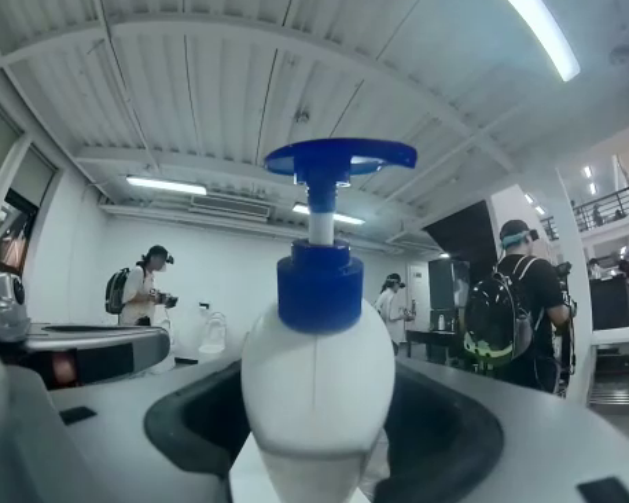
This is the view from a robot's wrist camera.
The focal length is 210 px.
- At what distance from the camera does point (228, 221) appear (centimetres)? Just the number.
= 342.2
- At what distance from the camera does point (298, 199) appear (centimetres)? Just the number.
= 339.6
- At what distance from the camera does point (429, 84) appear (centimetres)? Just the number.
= 132.1
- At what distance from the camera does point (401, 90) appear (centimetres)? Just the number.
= 125.6
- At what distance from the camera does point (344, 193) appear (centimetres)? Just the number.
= 289.8
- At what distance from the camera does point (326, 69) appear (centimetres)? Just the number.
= 133.8
